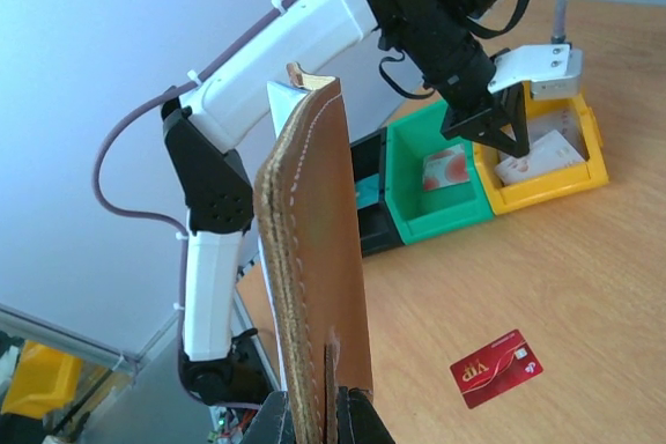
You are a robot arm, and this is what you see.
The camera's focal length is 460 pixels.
Question: Find the true width of the red credit card @ (503, 363). In cm, please.
Answer: 5.0 centimeters, roughly.

Question: Quick question, how long is the red credit card @ (503, 363) (cm)?
Answer: 8.4 centimeters.

Question: Need the farther of the green bin @ (411, 209) and the red credit card @ (503, 363) from the camera.
Answer: The more distant is the green bin.

